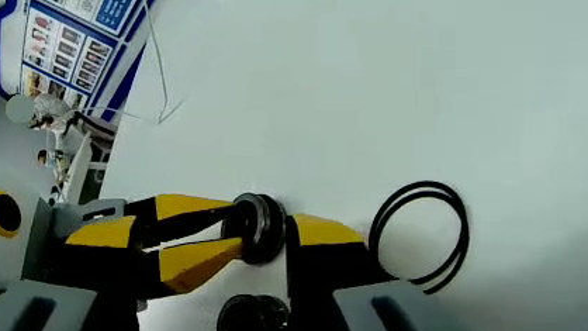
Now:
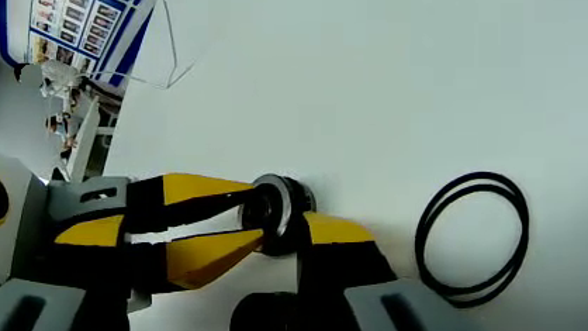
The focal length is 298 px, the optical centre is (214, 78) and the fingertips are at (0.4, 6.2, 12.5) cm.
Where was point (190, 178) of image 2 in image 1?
[179, 198]
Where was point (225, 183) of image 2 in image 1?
[209, 202]
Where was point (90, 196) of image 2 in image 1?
[91, 216]
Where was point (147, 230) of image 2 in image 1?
[142, 244]
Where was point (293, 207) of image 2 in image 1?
[268, 218]
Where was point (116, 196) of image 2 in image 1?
[114, 215]
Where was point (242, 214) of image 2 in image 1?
[224, 228]
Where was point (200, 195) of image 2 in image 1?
[188, 211]
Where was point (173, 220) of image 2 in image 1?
[165, 236]
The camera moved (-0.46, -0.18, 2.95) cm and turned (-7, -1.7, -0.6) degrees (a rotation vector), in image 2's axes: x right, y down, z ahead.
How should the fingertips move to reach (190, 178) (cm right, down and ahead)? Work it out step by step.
In image 1: (179, 198)
Lens distortion: too large to triangulate
Depth by eye ≈ 15.7 cm
Right of the camera = (x − centre x) × depth ÷ focal length = (190 − 214) × 15.7 ÷ 298 = -1.3 cm
Down from the camera = (y − centre y) × depth ÷ focal length = (178 − 78) × 15.7 ÷ 298 = 5.3 cm
Offset = (right, down, depth) − fingertips = (-1.3, 5.3, 15.7) − (0.4, 6.2, 12.5) = (-1.7, -0.9, 3.2) cm
Between the fingers? no
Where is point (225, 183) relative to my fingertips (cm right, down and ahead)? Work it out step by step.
In image 1: (209, 202)
Lens distortion: too large to triangulate
Depth by eye ≈ 15.1 cm
Right of the camera ≈ 0.6 cm
Down from the camera ≈ 5.5 cm
Offset = (right, down, depth) − fingertips = (0.6, 5.5, 15.1) − (0.4, 6.2, 12.5) = (0.2, -0.7, 2.6) cm
Between the fingers? no
